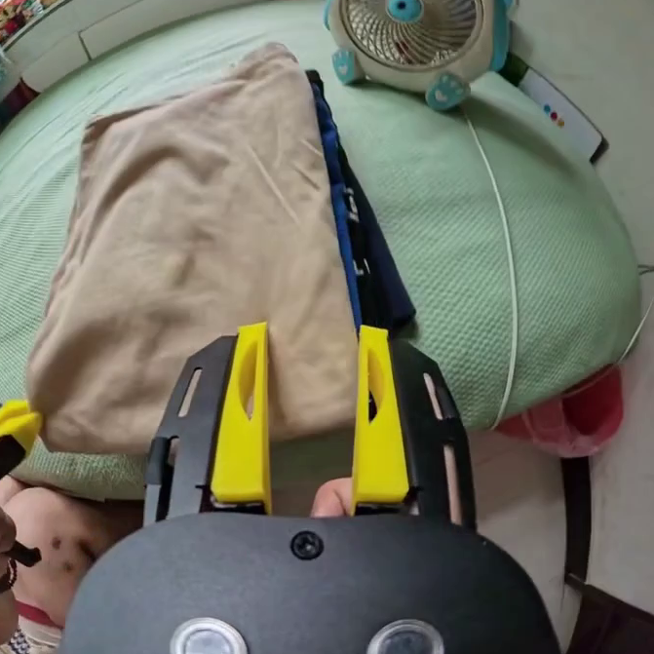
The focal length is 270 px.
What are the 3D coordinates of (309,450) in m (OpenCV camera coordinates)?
(-0.015, 0.108, 0.223)

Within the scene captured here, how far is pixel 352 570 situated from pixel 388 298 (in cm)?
19.1

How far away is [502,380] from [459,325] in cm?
7.5

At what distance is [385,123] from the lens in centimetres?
29.1

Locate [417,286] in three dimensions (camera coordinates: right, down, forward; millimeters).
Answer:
(81, -37, 236)

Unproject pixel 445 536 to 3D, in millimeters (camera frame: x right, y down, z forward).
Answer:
(25, 43, 43)

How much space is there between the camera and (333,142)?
0.194 metres

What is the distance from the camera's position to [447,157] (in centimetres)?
27.6

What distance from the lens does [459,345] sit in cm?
22.7

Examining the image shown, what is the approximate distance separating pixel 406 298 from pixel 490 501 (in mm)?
763

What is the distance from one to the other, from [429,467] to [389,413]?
20 millimetres

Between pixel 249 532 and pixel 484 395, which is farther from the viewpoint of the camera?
pixel 484 395

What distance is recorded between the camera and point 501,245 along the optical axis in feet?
0.814

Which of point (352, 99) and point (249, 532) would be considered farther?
point (352, 99)

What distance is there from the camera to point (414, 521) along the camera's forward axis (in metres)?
0.046

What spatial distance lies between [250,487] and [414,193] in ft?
0.961

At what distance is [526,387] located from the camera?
9.45 inches

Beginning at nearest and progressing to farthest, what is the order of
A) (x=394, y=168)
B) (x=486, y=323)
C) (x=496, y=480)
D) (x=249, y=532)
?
(x=249, y=532), (x=486, y=323), (x=394, y=168), (x=496, y=480)

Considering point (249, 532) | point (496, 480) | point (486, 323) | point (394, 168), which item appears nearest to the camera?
point (249, 532)

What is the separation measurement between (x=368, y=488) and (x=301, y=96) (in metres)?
0.251

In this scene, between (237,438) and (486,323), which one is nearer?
(237,438)

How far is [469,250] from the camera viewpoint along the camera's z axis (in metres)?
0.246

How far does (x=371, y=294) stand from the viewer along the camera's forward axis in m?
0.199
